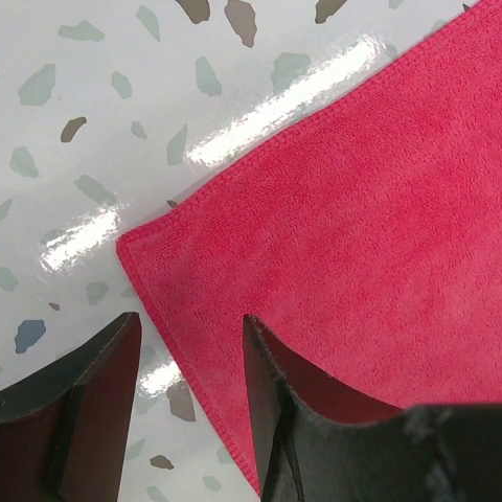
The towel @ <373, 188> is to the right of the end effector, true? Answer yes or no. Yes.
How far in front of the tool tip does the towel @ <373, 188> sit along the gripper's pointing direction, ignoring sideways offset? About 6.9 centimeters.
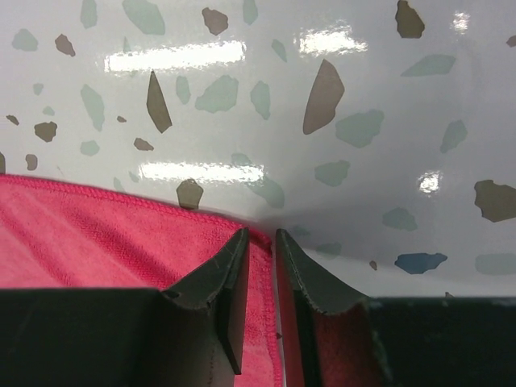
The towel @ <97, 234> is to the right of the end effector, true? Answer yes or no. No.
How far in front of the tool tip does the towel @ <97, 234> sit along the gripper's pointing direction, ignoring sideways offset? About 2.3 centimeters.
